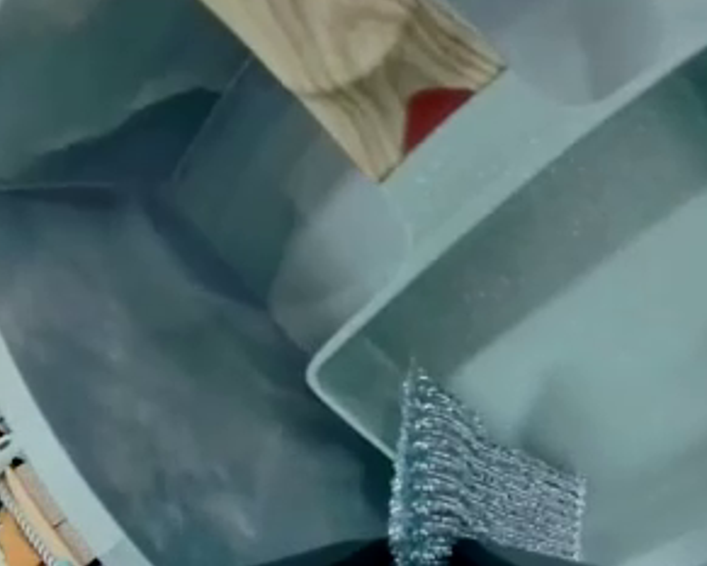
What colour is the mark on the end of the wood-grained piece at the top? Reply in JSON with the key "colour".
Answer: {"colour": "red"}
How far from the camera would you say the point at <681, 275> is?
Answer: 10 centimeters
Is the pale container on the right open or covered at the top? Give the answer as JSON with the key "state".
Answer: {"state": "open"}
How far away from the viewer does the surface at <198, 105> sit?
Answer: 18 centimeters
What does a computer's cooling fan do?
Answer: It moves air through the computer to carry heat away from its parts.
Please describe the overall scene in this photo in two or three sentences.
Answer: A pale, smooth container with a rounded corner takes up the right side, and a silvery, sparkly ribbed piece of material is in front of it at the bottom. At the top, the end of a piece of wood-grained material with a red mark on it pokes into view. The left side shows dark grey-blue surfaces with a curved pale rim, and a few cluttered items peek in at the bottom left corner.
